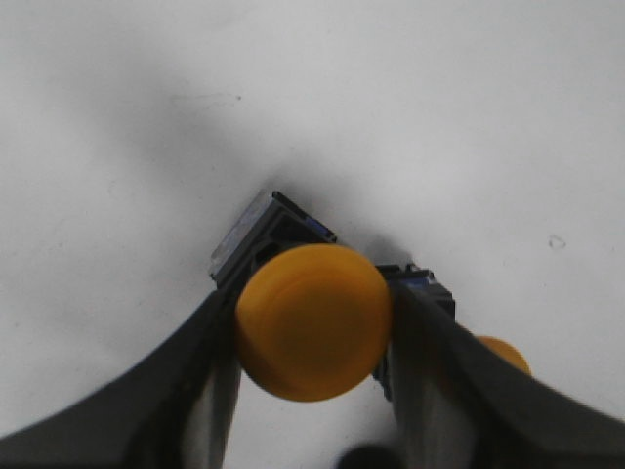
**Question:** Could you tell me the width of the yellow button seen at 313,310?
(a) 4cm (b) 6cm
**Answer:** a

